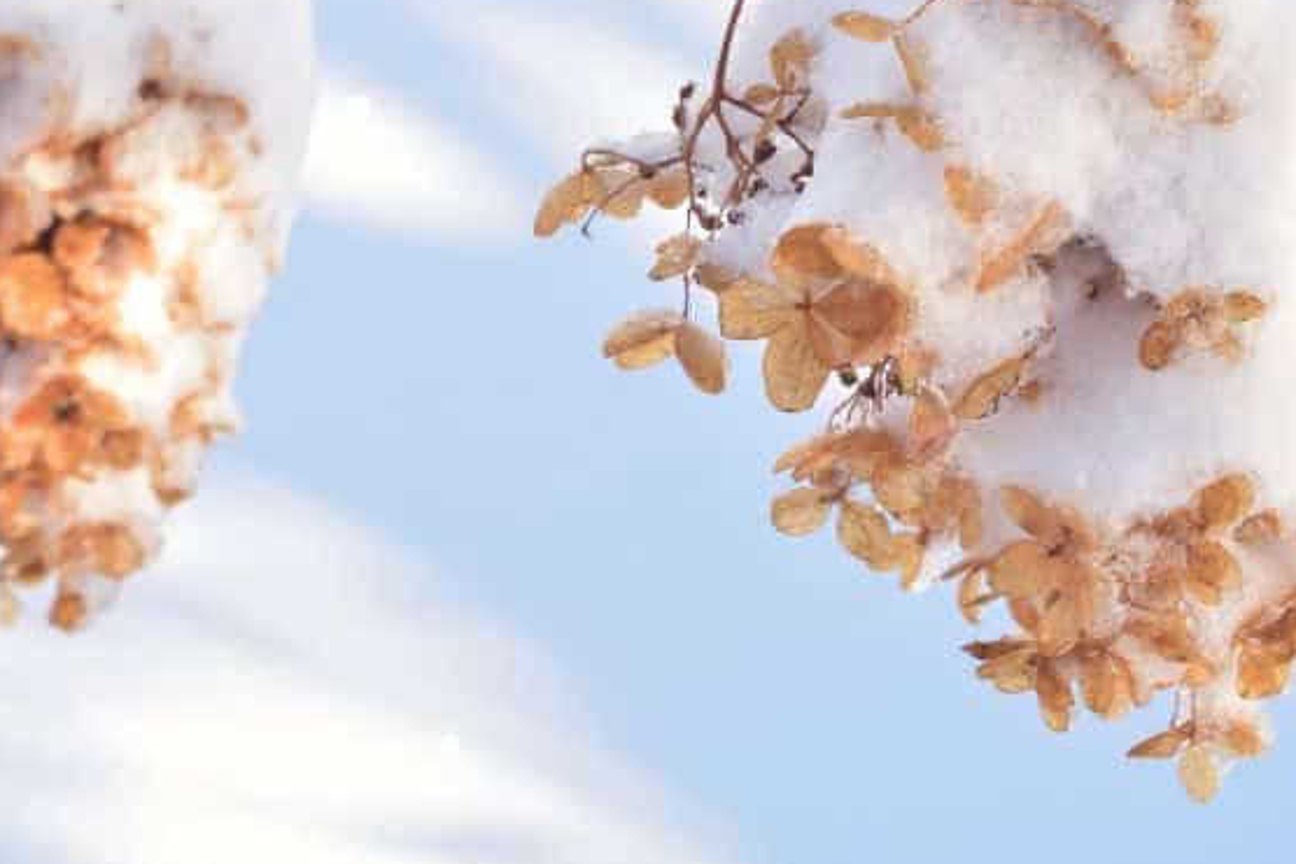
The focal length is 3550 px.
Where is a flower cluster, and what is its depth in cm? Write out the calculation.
Pixel: (956, 373)
Opposite edges: (740, 10), (1264, 744)
Size in pixels = √((1264 − 740)² + (744 − 10)²) = 902 px
Actual size ≈ 15.0 cm
Depth = focal length × actual size / size in pixels = 3550 × 15.0 / 902 = 59.0 cm
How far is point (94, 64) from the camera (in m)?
0.529
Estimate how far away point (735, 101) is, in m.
0.612
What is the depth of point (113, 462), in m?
0.536
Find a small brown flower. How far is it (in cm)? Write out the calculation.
Pixel: (816, 313)
Opposite edges: (763, 359), (886, 266)
Size in pixels = √((886 − 763)² + (359 − 266)²) = 154 px
Actual size ≈ 2.5 cm
Depth = focal length × actual size / size in pixels = 3550 × 2.5 / 154 = 57.6 cm
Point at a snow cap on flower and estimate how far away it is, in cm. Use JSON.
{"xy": [1087, 245], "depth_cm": 59.1}
